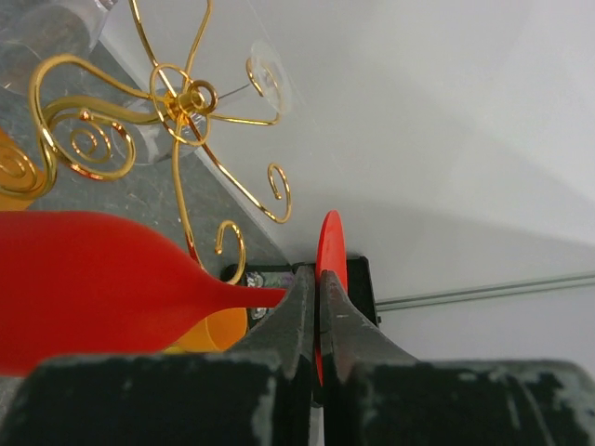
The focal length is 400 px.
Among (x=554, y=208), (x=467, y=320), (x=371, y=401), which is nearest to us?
(x=371, y=401)

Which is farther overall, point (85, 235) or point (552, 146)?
point (552, 146)

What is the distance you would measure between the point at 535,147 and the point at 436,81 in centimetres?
24.5

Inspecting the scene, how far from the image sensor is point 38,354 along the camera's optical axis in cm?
16.2

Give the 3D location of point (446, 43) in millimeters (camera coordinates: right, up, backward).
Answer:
(231, 279, -606)

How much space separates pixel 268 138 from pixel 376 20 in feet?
0.978

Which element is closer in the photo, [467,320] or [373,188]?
[373,188]

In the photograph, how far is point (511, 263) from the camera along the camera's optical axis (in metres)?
0.985

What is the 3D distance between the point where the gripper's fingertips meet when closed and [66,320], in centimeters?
9.9

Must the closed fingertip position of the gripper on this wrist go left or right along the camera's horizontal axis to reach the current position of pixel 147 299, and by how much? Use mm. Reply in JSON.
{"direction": "left", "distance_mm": 69}

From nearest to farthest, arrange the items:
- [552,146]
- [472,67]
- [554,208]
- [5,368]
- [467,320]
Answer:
[5,368]
[472,67]
[552,146]
[554,208]
[467,320]

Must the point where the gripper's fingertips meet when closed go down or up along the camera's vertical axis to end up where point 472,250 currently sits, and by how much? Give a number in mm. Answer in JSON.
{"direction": "down", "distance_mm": 49}

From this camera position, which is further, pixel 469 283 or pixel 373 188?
pixel 469 283

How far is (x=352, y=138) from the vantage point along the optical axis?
30.20 inches

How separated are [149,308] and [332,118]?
2.064 feet

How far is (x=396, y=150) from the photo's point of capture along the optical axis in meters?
0.776

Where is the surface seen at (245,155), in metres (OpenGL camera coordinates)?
(-0.104, 0.138, -0.835)

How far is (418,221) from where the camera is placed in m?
0.919

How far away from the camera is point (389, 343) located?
76 mm

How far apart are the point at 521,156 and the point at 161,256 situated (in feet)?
2.496

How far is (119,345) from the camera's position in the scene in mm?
163

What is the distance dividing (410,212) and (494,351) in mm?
427

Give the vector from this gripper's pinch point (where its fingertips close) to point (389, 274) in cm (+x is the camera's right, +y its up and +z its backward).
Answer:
(24.4, -12.2, -93.9)

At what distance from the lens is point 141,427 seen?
0.031m

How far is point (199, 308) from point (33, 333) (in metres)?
0.062

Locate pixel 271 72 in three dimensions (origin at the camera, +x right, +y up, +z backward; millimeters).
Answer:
(-23, 136, -363)

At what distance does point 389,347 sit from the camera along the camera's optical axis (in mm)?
77
